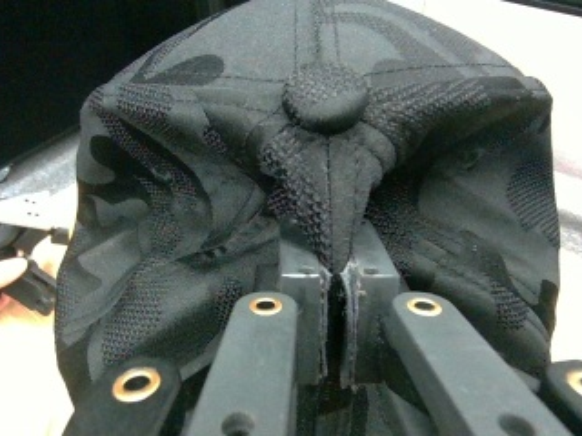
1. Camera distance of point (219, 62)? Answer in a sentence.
Point (219, 62) appears at a camera distance of 10.4 cm.
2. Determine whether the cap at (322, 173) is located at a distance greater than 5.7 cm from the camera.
Yes
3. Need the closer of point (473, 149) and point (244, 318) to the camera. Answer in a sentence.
For point (473, 149) versus point (244, 318), closer to the camera is point (244, 318).
